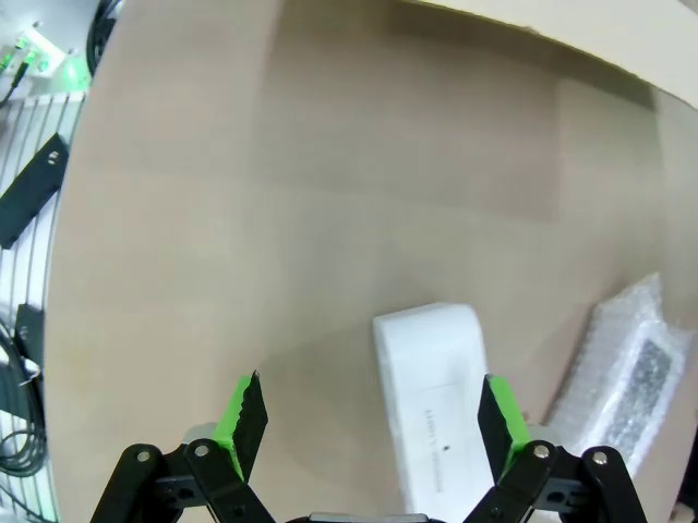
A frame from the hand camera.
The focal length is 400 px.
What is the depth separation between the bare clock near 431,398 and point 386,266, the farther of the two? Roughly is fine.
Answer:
7 cm
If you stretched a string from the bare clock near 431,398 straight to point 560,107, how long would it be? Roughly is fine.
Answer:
25 cm
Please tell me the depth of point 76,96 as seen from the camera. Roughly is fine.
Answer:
38 cm
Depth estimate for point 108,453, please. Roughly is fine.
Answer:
23 cm
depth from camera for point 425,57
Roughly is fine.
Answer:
27 cm
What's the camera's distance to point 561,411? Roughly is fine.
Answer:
24 cm
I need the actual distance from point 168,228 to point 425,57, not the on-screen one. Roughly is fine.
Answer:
23 cm
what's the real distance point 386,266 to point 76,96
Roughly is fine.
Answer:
45 cm
